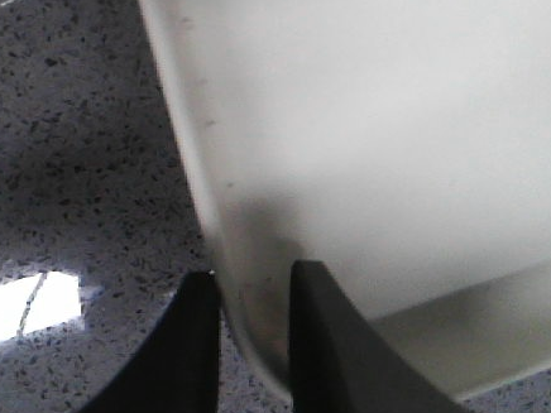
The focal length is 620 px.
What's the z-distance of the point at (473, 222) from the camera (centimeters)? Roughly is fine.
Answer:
14cm
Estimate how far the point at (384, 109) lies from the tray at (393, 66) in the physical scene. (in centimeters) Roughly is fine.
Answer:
1cm
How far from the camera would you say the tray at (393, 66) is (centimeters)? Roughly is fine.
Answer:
13cm
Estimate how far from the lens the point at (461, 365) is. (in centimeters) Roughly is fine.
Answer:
13cm
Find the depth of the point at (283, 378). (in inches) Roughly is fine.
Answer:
5in
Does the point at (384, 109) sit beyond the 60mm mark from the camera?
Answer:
yes
